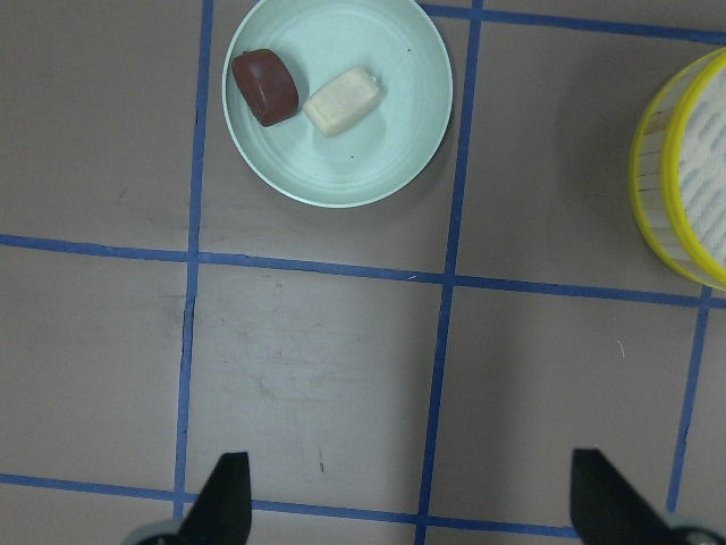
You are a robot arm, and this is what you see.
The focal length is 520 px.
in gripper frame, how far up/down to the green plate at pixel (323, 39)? The up/down move of the end effector in its own frame that lines it up with the green plate at pixel (323, 39) is 23.4 cm up.
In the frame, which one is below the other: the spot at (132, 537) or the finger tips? In the frame, the spot at (132, 537) is below the finger tips.
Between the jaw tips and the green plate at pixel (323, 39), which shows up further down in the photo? In the photo, the jaw tips appear further down.
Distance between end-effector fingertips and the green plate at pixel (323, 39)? Measured at the fingertips, my distance to the green plate at pixel (323, 39) is 41.2 cm.
